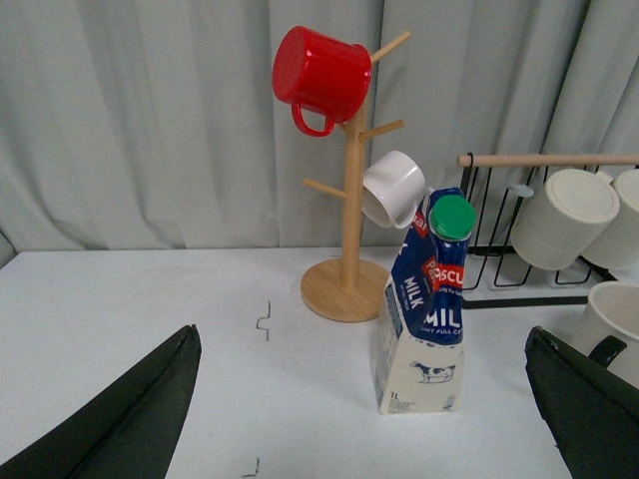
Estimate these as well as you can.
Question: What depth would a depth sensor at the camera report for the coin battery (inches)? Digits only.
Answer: Not visible

Question: How much distance lies between the spot at pixel (224, 375) and the spot at pixel (66, 101), point to point (inches)? Digits only.
Answer: 14.4

Question: Kindly provide the distance between the milk at (419, 340) and the spot at pixel (214, 213). Give it in inches. Digits only.
Answer: 14.4

Question: How far from the camera would you say the spot at pixel (157, 284) is (inches)? Digits only.
Answer: 21.3

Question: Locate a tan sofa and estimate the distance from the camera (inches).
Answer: No tan sofa visible

